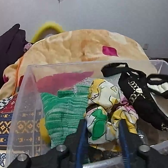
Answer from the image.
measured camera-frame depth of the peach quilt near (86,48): 26.6 inches.
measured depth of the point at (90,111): 4.9 inches.
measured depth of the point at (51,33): 53.9 inches.
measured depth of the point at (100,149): 4.6 inches.
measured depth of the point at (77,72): 8.5 inches.
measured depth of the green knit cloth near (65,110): 5.6 inches.
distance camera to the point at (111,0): 49.2 inches.
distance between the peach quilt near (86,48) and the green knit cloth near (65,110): 22.7 inches.
